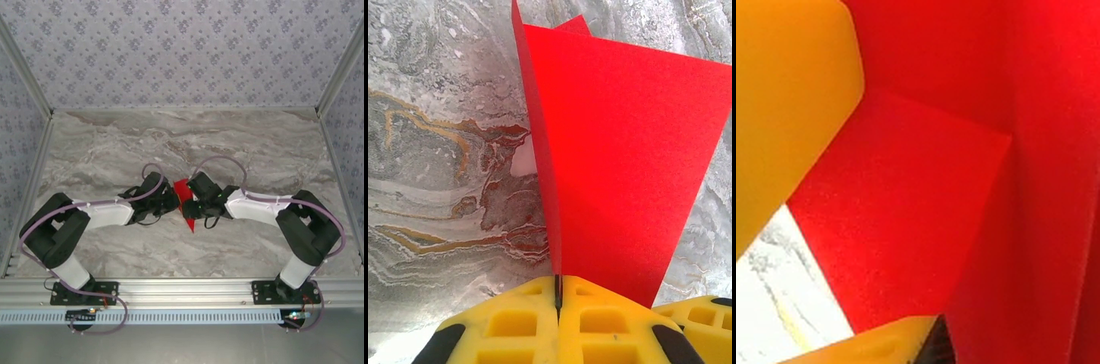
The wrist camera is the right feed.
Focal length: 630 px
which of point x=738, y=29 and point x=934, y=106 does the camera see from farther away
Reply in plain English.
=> Probably point x=934, y=106.
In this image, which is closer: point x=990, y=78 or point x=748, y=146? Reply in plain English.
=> Point x=748, y=146 is the nearer one.
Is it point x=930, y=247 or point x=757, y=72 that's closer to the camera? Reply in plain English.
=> Point x=757, y=72 is nearer.
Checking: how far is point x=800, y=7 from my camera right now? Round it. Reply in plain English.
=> Point x=800, y=7 sits about 8 centimetres away.
